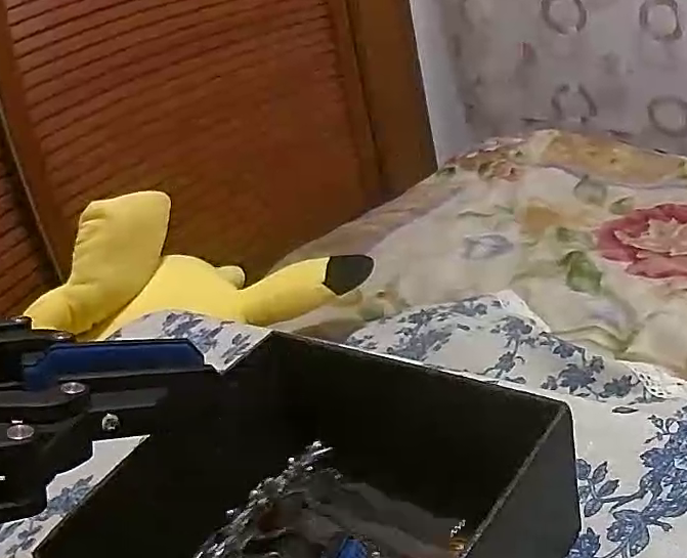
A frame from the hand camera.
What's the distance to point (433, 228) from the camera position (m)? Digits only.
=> 1.080
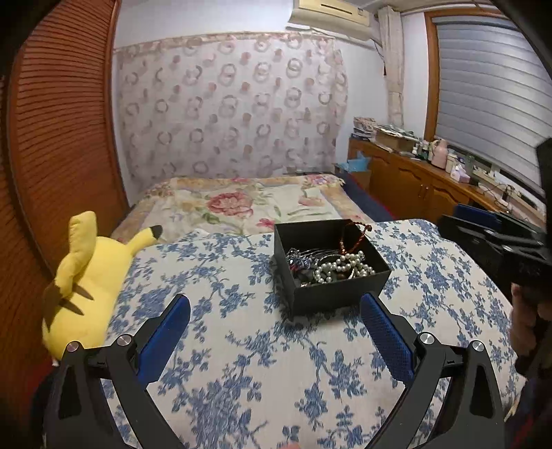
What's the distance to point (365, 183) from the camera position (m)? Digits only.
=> 1.848
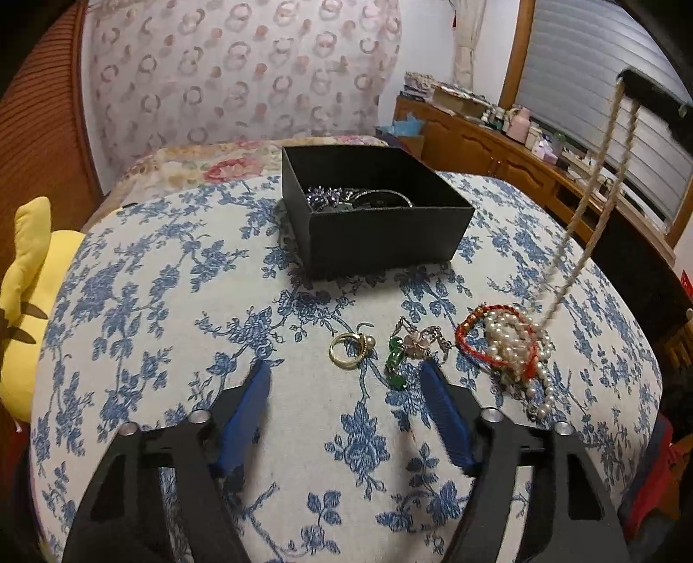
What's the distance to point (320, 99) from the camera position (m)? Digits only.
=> 1.612
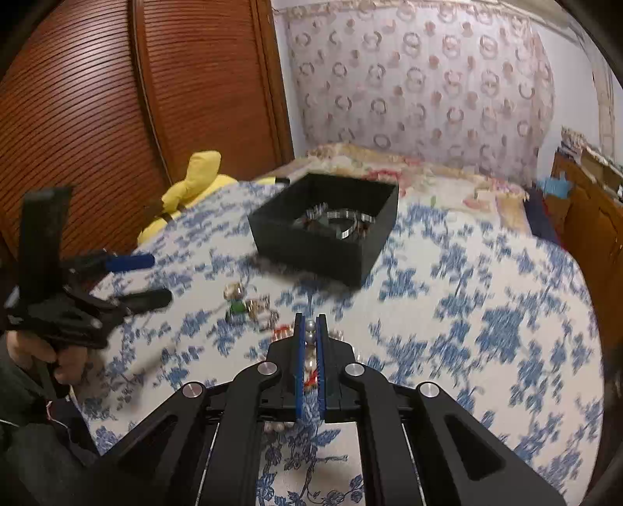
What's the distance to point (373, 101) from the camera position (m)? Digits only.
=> 1.642
